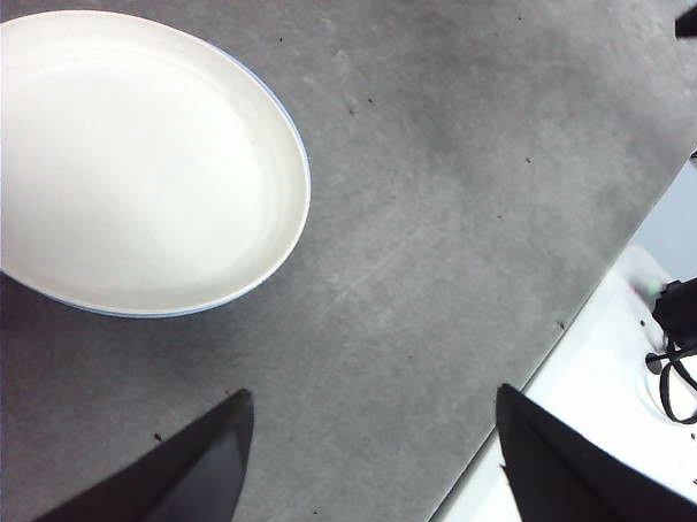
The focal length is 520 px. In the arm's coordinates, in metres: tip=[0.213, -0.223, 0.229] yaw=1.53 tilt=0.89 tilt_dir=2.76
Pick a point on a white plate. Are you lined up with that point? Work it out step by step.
White plate: pixel (139, 161)
Going straight down, the gripper lands at: (240, 482)
Gap right in the picture ≈ -0.083 m
Gap up in the picture ≈ 0.170 m
Picture right, in the arm's axes = (cos(yaw), sin(yaw)) = (cos(1.53), sin(1.53)) = (0.041, 0.999)
Picture up, in the arm's axes = (-sin(yaw), cos(yaw)) = (-0.999, 0.041)
Move = gap right × picture right + gap up × picture up = -0.083 × (0.041, 0.999) + 0.170 × (-0.999, 0.041) = (-0.173, -0.076) m
New position = tip + move = (0.213, -0.223) + (-0.173, -0.076) = (0.040, -0.299) m
Length of the move = √((-0.173)² + (-0.076)²) = 0.189 m
Lined up (within 0.02 m)? 0.189 ≥ 0.02, so no
